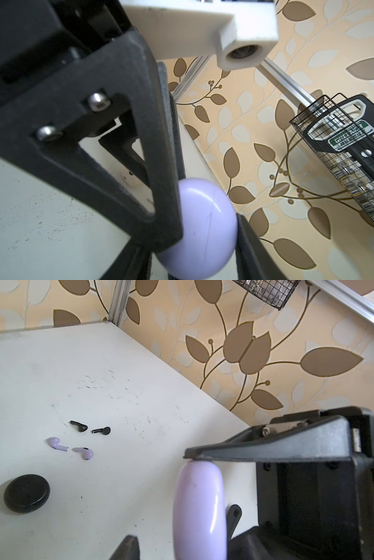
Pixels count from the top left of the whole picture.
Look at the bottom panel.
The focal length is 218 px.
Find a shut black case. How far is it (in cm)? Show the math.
Position in the image: (27, 493)
Edges: (20, 476), (33, 510)
Apparent size = √((33 - 20)² + (510 - 476)²) = 36 px
True size ≈ 4.8 cm
Depth = focal length × true size / apparent size = 218 × 4.8 / 36 = 29.1 cm
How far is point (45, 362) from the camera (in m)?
0.489
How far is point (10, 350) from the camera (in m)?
0.465
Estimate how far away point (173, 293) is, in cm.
72.3
